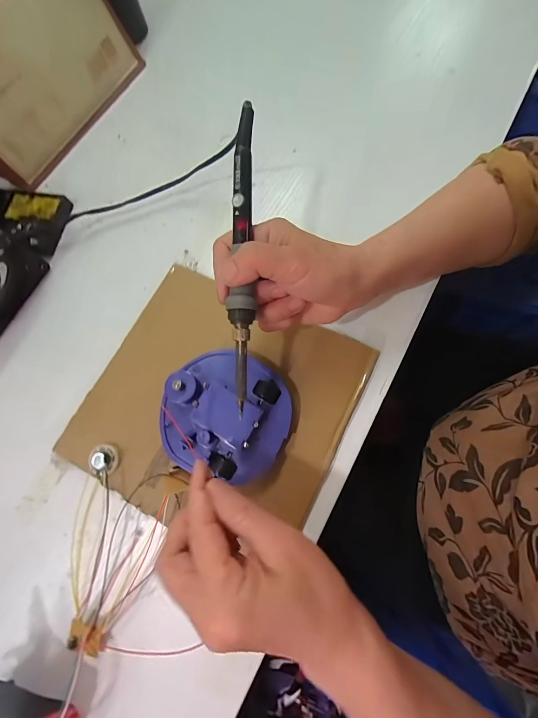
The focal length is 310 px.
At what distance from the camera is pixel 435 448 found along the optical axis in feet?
1.12

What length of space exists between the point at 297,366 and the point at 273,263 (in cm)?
10.7

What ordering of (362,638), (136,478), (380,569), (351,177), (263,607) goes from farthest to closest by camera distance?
(351,177) → (380,569) → (136,478) → (362,638) → (263,607)

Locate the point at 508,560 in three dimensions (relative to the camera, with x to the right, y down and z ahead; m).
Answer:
(0.205, 0.173, 0.267)

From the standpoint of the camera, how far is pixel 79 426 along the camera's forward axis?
0.944 ft

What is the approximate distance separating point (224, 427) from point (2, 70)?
17.18 inches

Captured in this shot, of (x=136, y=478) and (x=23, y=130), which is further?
(x=23, y=130)

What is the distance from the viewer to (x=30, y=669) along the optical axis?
0.24 metres

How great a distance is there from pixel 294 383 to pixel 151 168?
1.035ft

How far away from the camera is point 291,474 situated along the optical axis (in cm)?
25.7

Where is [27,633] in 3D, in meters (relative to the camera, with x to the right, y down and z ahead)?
(-0.199, 0.225, 0.255)

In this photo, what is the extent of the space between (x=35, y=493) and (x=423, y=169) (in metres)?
0.68

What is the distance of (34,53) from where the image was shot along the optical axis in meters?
0.34

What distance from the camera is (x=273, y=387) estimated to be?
0.880 ft

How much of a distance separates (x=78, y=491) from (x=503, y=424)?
0.41 meters

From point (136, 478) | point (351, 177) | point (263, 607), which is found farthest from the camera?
point (351, 177)

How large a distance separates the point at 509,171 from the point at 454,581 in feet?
1.19

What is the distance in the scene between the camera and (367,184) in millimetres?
550

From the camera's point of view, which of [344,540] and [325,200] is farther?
[325,200]

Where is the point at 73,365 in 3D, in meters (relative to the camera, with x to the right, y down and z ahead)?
(-0.209, 0.007, 0.332)

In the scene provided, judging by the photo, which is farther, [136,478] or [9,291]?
[9,291]

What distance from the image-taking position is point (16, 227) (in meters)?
0.36

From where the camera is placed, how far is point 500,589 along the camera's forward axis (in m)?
0.27
